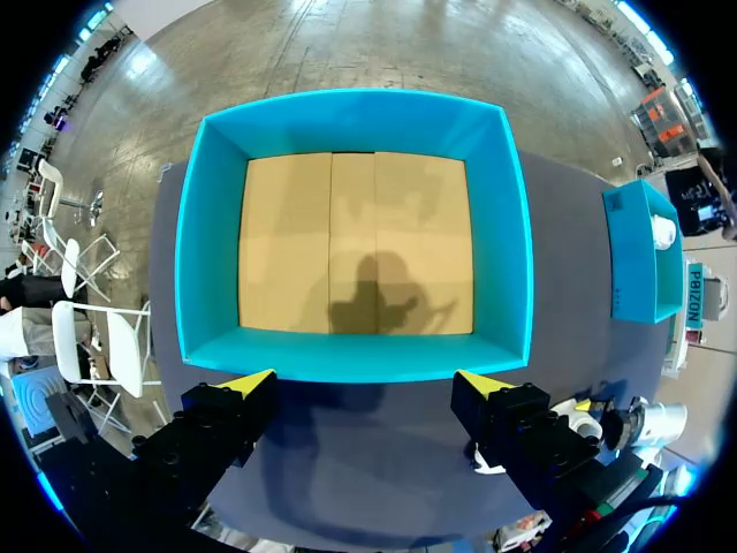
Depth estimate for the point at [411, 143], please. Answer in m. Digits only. 0.308
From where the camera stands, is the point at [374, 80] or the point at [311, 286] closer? point at [311, 286]
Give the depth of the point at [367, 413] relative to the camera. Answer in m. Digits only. 0.344
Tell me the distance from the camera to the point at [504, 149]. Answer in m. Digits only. 0.214
